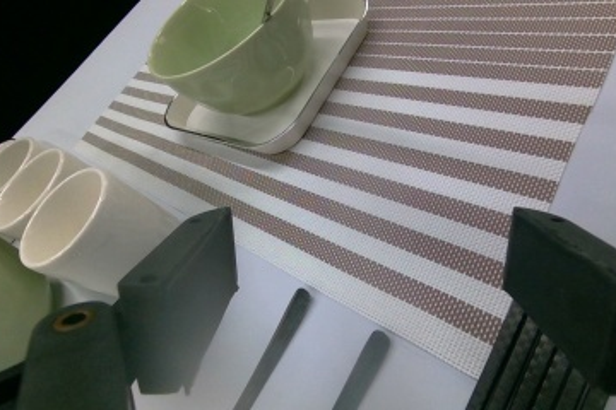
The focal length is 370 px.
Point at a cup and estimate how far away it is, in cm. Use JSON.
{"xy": [96, 226], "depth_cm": 19.0}
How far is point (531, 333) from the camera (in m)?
0.14
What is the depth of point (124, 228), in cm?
20.2
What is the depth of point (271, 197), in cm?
23.8
